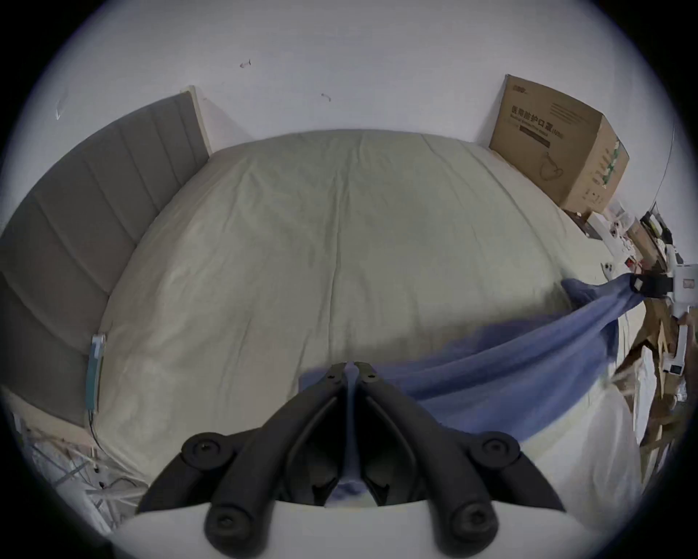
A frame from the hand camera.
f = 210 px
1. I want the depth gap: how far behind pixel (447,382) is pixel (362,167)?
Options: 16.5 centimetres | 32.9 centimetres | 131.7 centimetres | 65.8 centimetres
32.9 centimetres
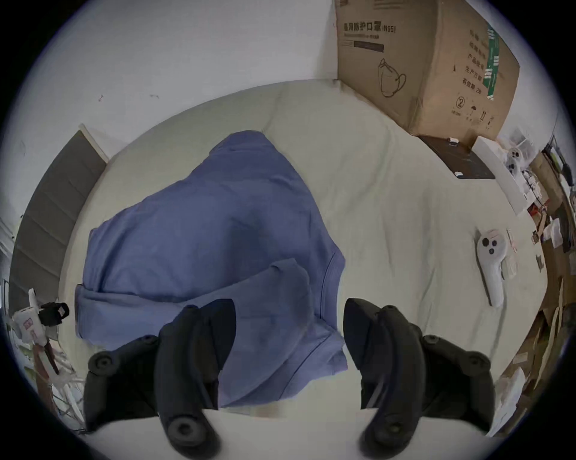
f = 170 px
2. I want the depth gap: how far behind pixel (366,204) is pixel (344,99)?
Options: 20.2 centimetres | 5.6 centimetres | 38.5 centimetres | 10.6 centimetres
20.2 centimetres
